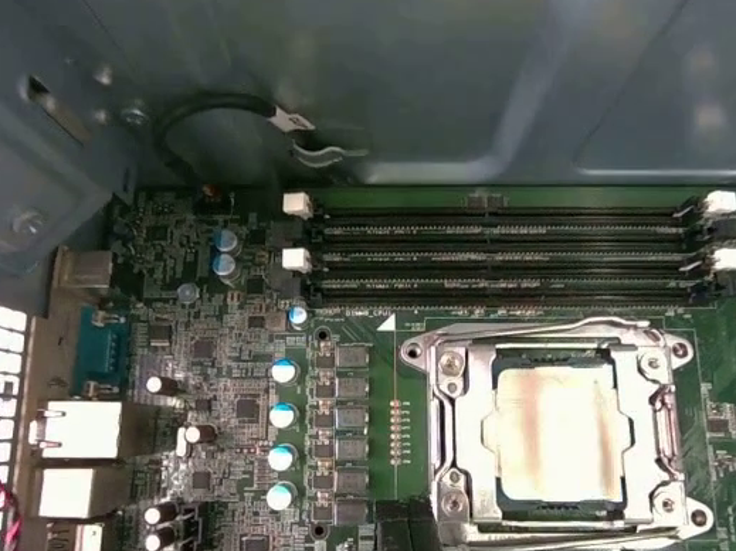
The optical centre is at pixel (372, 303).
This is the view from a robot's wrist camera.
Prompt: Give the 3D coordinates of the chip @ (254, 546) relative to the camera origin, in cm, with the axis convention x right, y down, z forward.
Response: (-3.9, 8.1, 18.6)

